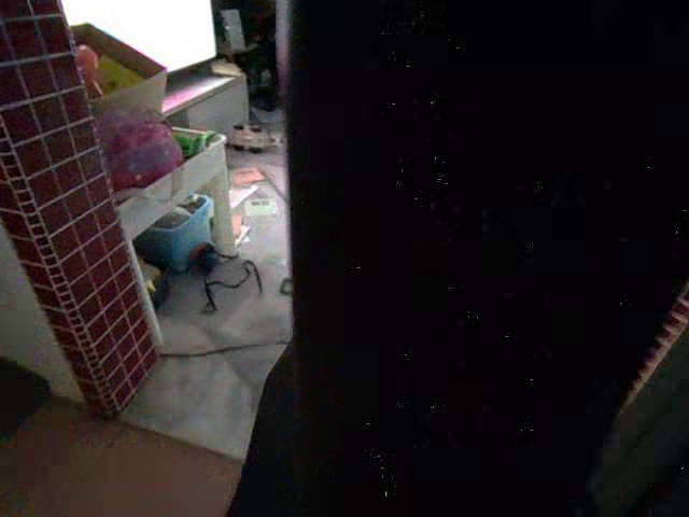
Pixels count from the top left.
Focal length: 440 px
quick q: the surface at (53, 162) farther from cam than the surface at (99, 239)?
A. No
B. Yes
A. No
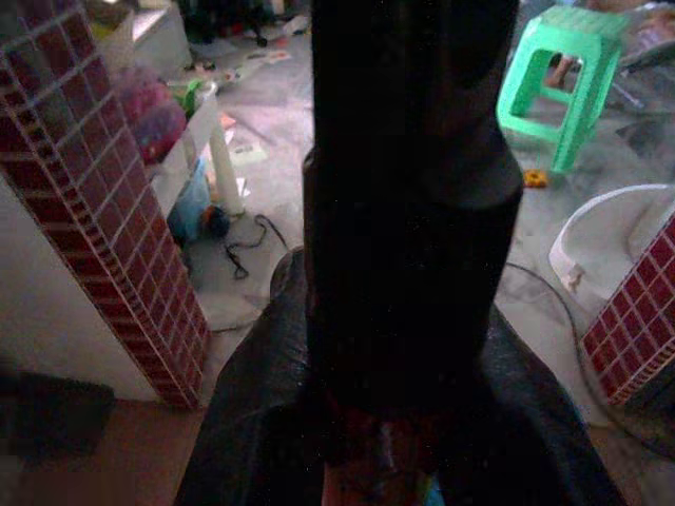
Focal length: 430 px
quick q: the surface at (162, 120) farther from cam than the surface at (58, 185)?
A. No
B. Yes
B. Yes
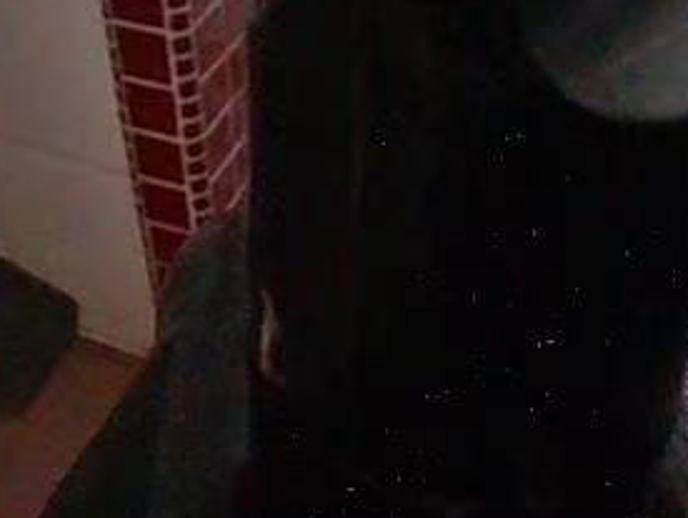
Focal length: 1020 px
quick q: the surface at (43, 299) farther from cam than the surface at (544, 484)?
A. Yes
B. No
A. Yes
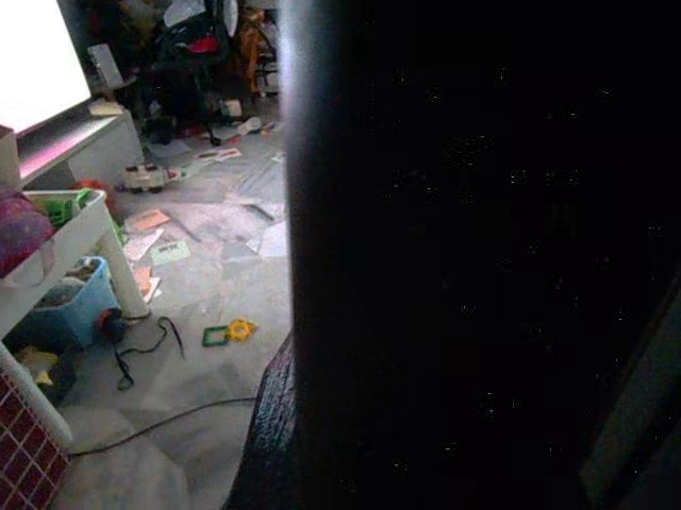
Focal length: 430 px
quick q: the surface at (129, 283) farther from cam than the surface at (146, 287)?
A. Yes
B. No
B. No
